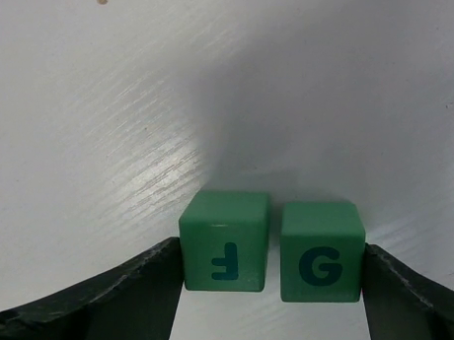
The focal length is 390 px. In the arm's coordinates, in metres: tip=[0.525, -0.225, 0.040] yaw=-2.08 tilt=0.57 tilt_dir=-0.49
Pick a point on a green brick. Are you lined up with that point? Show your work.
Green brick: pixel (223, 225)
Going straight down, the gripper lands at: (270, 249)
Error right in the image ~ -0.015 m
Error up in the image ~ 0.016 m
Image right, in the arm's axes = (cos(yaw), sin(yaw)) = (cos(-2.08), sin(-2.08)) = (-0.487, -0.873)
Image up, in the arm's axes = (-sin(yaw), cos(yaw)) = (0.873, -0.487)
Move = error right * image right + error up * image up = -0.015 * (-0.487, -0.873) + 0.016 * (0.873, -0.487) = (0.021, 0.005) m
New position = tip + move = (0.525, -0.225) + (0.021, 0.005) = (0.546, -0.220) m
Distance to move = sqrt(0.021**2 + 0.005**2) = 0.022 m
Lined up (within 0.02 m)? 0.022 >= 0.02, so no
